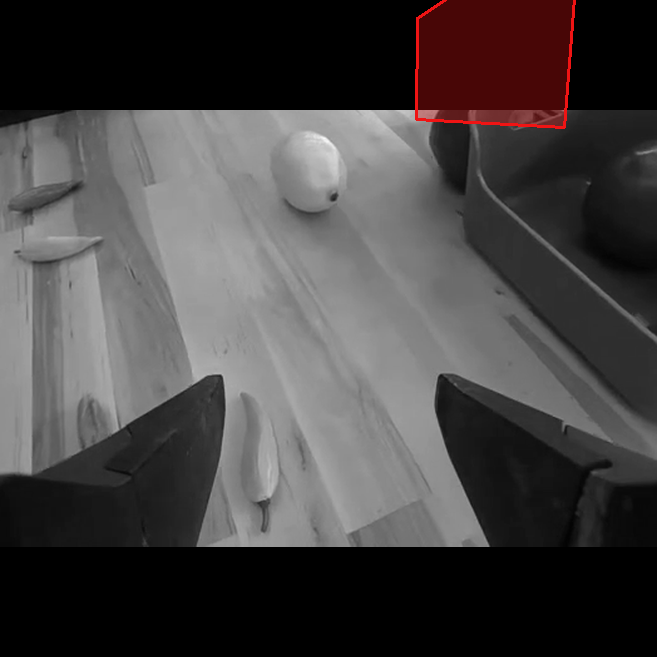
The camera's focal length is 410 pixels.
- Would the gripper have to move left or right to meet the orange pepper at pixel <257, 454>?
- left
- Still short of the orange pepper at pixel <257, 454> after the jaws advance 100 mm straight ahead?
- no
